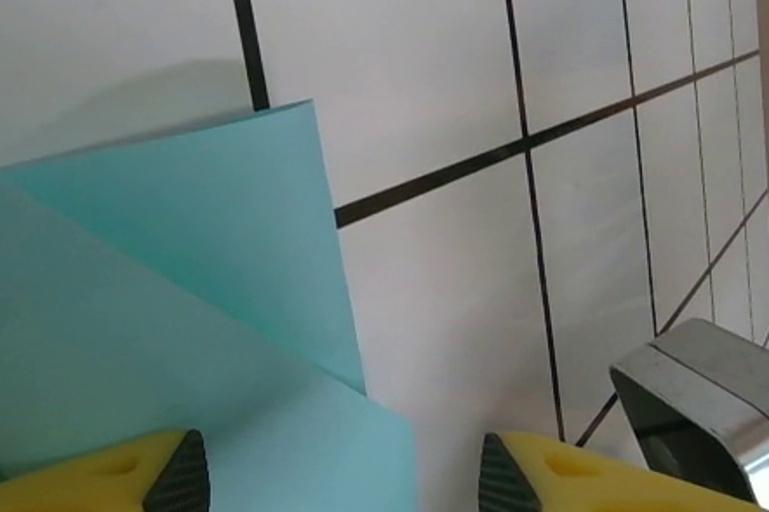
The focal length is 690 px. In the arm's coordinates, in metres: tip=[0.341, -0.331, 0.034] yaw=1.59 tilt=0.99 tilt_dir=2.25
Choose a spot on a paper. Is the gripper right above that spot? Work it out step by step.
Paper: at (129, 314)
Going straight down, the gripper lands at: (226, 434)
Gap right in the image ≈ -0.019 m
Gap up in the image ≈ 0.019 m
Image right, in the arm's axes = (cos(yaw), sin(yaw)) = (cos(1.59), sin(1.59)) = (-0.019, 1.000)
Image up, in the arm's axes = (-sin(yaw), cos(yaw)) = (-1.000, -0.019)
Move = gap right · image right + gap up · image up = -0.019 · (-0.019, 1.000) + 0.019 · (-1.000, -0.019) = (-0.019, -0.019) m
New position = tip + move = (0.341, -0.331) + (-0.019, -0.019) = (0.322, -0.350) m
Length of the move = √((-0.019)² + (-0.019)²) = 0.027 m
Lined up (within 0.02 m)? 0.027 ≥ 0.02, so no
